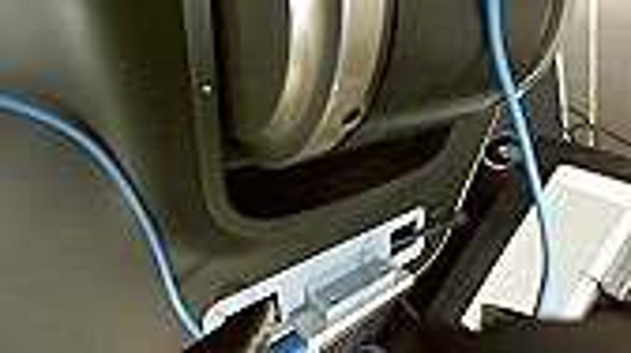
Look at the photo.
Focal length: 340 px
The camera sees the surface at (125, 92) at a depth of 14.0 centimeters.
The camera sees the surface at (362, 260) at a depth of 27.1 centimeters.
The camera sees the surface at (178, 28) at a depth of 12.3 centimeters.
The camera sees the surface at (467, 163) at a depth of 34.5 centimeters.
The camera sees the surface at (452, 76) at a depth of 13.6 centimeters.
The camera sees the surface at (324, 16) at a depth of 9.5 centimeters.
